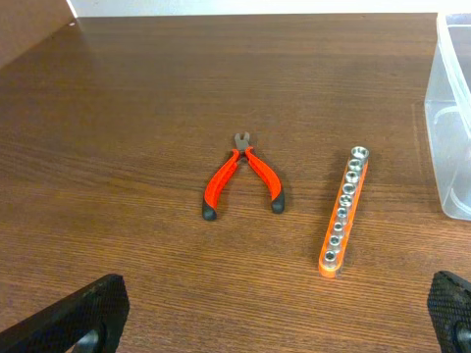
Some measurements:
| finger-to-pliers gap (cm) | 24 |
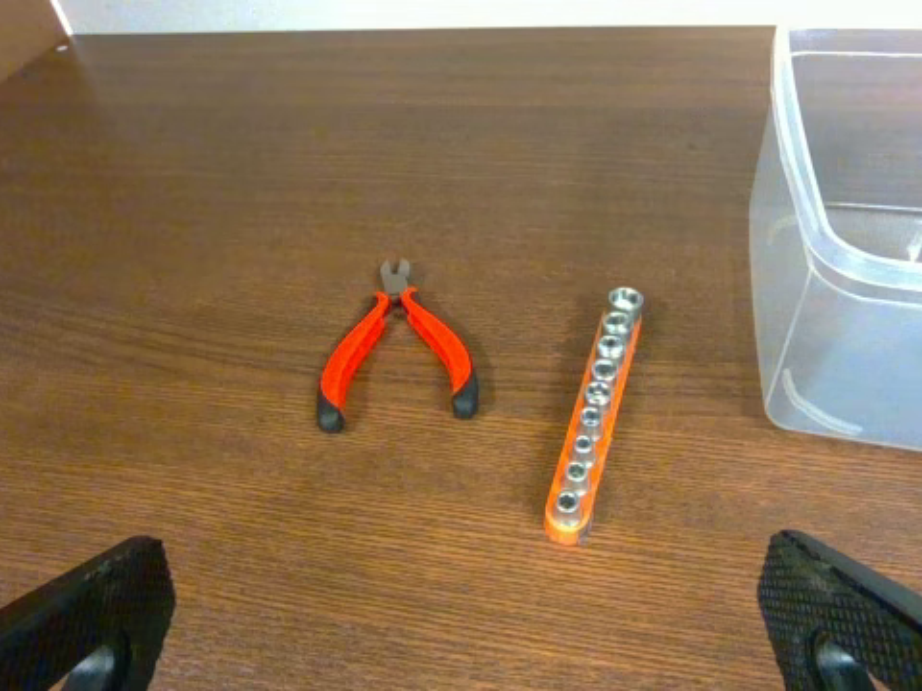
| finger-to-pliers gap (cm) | 24 |
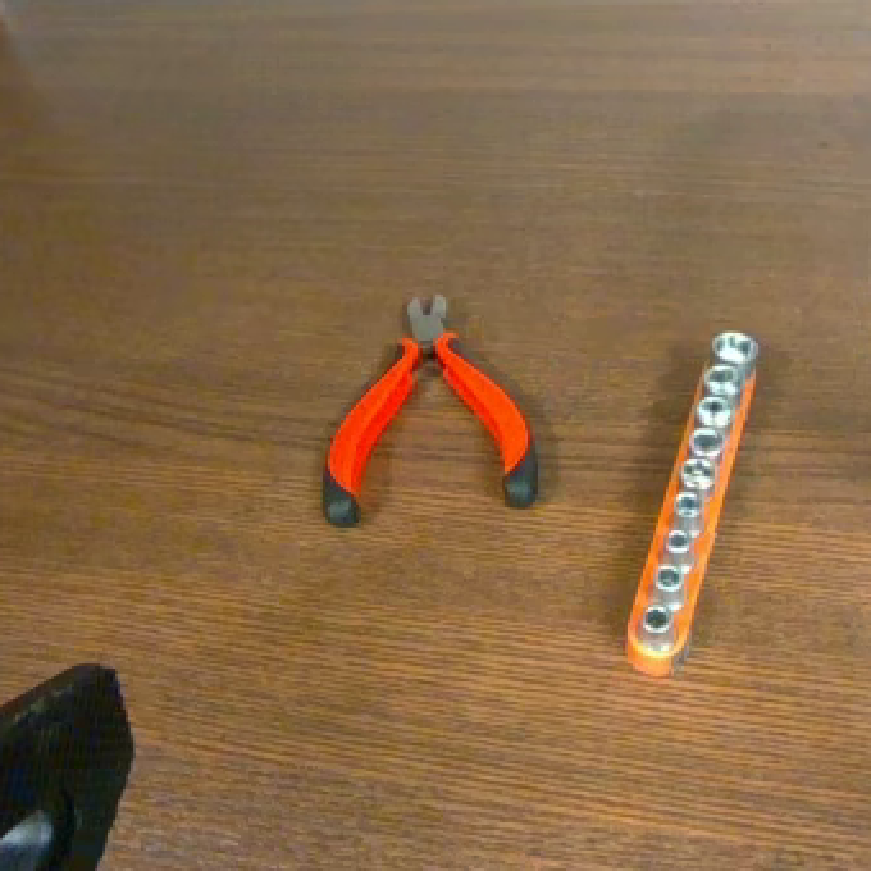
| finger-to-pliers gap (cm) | 24 |
